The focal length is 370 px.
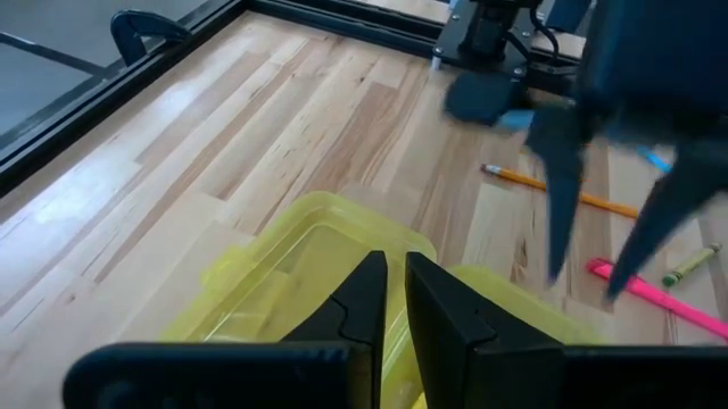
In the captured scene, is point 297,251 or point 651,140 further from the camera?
point 297,251

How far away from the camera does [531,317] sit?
297 millimetres

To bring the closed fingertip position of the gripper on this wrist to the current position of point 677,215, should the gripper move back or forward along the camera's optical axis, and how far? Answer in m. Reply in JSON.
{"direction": "forward", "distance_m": 0.052}

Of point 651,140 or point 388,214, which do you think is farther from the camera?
point 388,214

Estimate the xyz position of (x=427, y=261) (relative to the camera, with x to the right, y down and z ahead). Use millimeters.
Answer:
(16, 14, 98)

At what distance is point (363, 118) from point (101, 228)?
0.931ft

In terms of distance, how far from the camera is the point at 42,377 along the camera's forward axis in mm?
248

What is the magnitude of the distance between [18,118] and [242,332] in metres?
2.007

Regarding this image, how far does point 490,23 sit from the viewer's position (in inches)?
18.39

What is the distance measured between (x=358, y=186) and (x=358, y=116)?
0.358ft

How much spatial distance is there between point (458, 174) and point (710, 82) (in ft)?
0.874

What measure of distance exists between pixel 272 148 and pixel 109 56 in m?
2.089

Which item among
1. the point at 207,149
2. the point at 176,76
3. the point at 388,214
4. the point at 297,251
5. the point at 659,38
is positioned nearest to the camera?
the point at 659,38

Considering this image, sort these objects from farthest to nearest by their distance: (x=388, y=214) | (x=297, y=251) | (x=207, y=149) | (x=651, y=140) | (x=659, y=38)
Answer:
(x=207, y=149) > (x=388, y=214) > (x=297, y=251) > (x=651, y=140) > (x=659, y=38)

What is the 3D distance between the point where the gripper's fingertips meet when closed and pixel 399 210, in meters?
0.249

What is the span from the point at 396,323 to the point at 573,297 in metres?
0.158

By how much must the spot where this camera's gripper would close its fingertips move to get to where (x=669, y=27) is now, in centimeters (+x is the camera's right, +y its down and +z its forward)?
(8.7, -7.7, 0.7)

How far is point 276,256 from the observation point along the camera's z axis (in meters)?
0.317

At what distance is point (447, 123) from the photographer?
441 millimetres

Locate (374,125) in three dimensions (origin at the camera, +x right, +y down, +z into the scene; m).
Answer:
(0.009, -0.096, 0.429)

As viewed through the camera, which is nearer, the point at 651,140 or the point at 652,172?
the point at 651,140

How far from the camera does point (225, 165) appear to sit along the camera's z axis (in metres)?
0.375

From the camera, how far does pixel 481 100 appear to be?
0.197 metres

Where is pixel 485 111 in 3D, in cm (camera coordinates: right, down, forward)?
(6.3, -5.1, 19.5)

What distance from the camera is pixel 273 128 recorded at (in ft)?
1.352

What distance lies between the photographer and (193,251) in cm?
31.4

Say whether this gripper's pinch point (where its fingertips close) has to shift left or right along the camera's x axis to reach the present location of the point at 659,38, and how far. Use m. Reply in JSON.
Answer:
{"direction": "right", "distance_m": 0.085}
